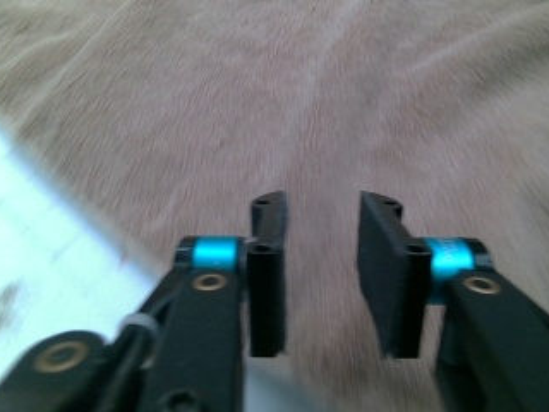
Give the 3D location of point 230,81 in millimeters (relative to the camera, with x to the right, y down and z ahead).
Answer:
(-25, -71, 213)

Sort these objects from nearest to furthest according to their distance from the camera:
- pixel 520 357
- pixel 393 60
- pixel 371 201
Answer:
1. pixel 520 357
2. pixel 371 201
3. pixel 393 60

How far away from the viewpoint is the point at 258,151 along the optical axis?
0.186 metres

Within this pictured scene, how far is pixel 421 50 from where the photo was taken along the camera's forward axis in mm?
217

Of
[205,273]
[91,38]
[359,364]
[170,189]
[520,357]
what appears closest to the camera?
[520,357]

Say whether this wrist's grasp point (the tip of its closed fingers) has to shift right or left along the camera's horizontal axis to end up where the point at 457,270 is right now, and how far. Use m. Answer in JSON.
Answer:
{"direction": "right", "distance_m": 0.024}

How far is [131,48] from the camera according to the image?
23.6cm

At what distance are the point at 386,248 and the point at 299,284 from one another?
0.239 feet

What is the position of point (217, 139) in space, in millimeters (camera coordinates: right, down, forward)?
(-29, -34, 192)

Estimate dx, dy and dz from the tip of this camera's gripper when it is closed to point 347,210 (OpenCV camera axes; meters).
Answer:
(0.019, -0.006, 0.052)

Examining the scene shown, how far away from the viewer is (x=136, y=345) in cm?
6.2

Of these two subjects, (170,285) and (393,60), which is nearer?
(170,285)

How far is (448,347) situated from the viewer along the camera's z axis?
0.236 feet

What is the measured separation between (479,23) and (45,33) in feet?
0.926

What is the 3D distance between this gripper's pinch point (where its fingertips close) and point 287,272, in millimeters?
45

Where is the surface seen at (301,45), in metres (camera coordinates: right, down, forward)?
(0.016, -0.098, 0.226)

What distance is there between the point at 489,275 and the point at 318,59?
17.8cm

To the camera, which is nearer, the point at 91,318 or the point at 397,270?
the point at 397,270

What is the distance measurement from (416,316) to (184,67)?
19.7 cm

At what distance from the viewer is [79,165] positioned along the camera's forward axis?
0.623 feet

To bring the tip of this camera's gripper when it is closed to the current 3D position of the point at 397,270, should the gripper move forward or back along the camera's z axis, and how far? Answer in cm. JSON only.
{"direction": "back", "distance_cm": 3.7}

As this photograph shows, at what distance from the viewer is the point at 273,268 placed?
0.077m

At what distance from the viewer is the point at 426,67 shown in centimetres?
20.9

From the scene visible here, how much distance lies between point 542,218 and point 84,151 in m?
0.220

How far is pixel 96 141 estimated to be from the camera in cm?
19.7

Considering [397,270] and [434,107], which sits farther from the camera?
[434,107]

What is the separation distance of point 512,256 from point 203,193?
136mm
